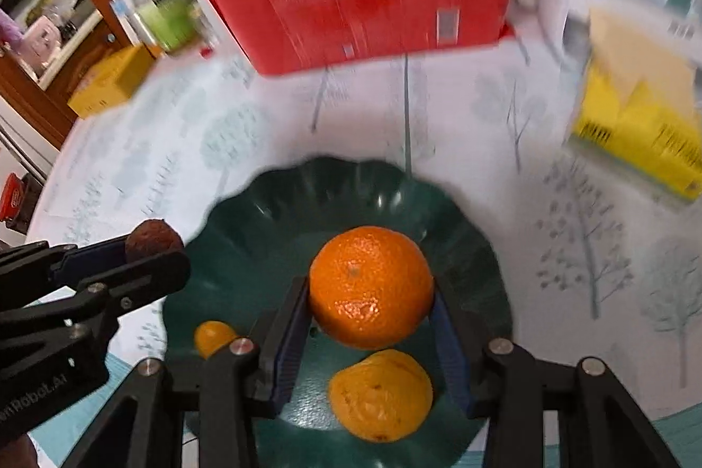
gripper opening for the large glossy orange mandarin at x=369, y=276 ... 0.043 m
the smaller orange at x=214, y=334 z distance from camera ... 0.179 m
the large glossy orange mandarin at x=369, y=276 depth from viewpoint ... 0.102 m
